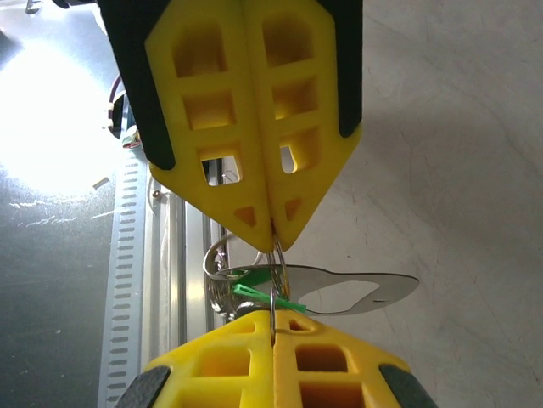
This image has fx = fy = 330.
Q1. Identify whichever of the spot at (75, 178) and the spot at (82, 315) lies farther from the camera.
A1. spot at (75, 178)

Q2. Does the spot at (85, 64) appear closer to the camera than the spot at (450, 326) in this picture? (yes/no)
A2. No.

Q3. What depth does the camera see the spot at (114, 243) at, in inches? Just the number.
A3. 15.2

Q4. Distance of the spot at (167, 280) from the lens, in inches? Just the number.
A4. 14.4

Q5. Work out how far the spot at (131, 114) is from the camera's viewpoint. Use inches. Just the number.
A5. 18.0

